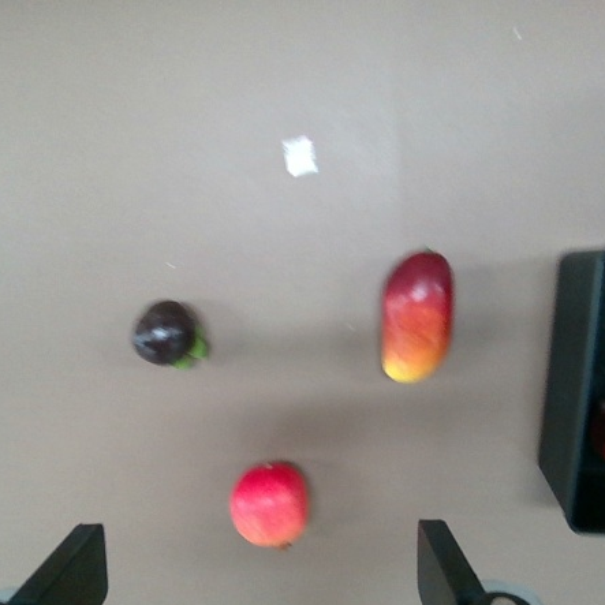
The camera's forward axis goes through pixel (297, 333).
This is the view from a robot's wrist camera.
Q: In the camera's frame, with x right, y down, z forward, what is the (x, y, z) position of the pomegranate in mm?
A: (-25, 155, 489)
